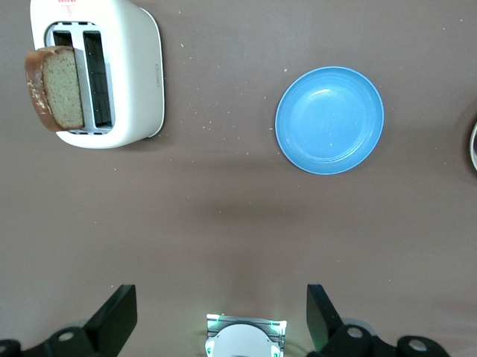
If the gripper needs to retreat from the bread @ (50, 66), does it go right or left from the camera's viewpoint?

Right

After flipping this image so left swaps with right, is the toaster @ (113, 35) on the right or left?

Right

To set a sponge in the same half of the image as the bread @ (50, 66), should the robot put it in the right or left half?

Left

